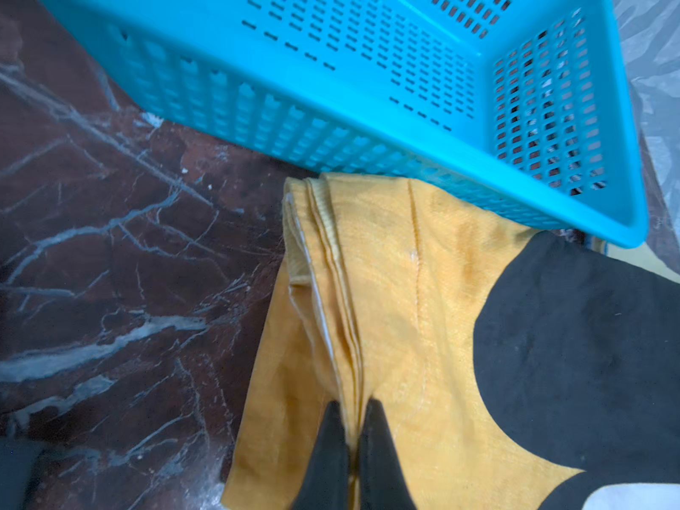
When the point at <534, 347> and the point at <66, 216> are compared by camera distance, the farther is the point at <534, 347>.
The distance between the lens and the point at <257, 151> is 18.6 centimeters.
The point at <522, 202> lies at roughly 13.5 centimeters from the camera.
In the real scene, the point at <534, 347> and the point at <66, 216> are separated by 29.3 centimeters, point to point.
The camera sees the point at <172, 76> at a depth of 11.2 centimeters.
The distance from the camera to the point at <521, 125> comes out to 26.3 centimeters.
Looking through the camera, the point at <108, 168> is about 15.9 centimeters away.
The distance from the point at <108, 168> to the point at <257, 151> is 7.9 centimeters.
